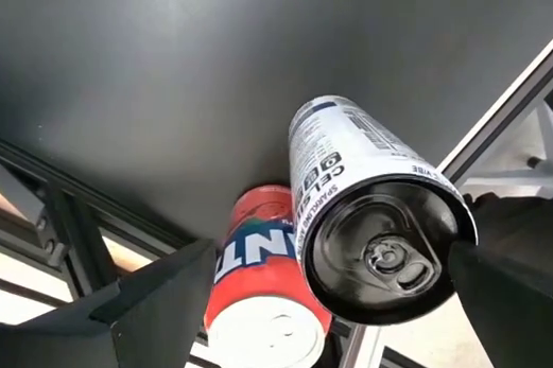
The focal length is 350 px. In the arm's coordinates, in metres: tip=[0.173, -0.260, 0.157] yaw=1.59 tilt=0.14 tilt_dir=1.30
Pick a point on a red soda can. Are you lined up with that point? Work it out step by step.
Red soda can: at (266, 309)
Going straight down, the gripper lands at: (331, 251)
Gap right in the picture ≈ -0.021 m
Gap up in the picture ≈ -0.048 m
Picture right, in the arm's axes = (cos(yaw), sin(yaw)) = (cos(1.59), sin(1.59)) = (-0.019, 1.000)
Picture up, in the arm's axes = (-sin(yaw), cos(yaw)) = (-1.000, -0.019)
Move = gap right × picture right + gap up × picture up = -0.021 × (-0.019, 1.000) + (-0.048) × (-1.000, -0.019) = (0.048, -0.020) m
Goal = tip + move = (0.173, -0.260) + (0.048, -0.020) = (0.221, -0.280) m
Length of the move = √(0.048² + (-0.020)²) = 0.052 m
Lined up (within 0.02 m)? 0.052 ≥ 0.02, so no
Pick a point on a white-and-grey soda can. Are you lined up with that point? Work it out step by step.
White-and-grey soda can: at (382, 233)
Going straight down, the gripper lands at: (331, 251)
Gap right in the picture ≈ 0.016 m
Gap up in the picture ≈ 0.007 m
Picture right, in the arm's axes = (cos(yaw), sin(yaw)) = (cos(1.59), sin(1.59)) = (-0.019, 1.000)
Picture up, in the arm's axes = (-sin(yaw), cos(yaw)) = (-1.000, -0.019)
Move = gap right × picture right + gap up × picture up = 0.016 × (-0.019, 1.000) + 0.007 × (-1.000, -0.019) = (-0.007, 0.016) m
Goal = tip + move = (0.173, -0.260) + (-0.007, 0.016) = (0.166, -0.244) m
Length of the move = √((-0.007)² + 0.016²) = 0.017 m
Lined up (within 0.02 m)? 0.017 < 0.02, so yes
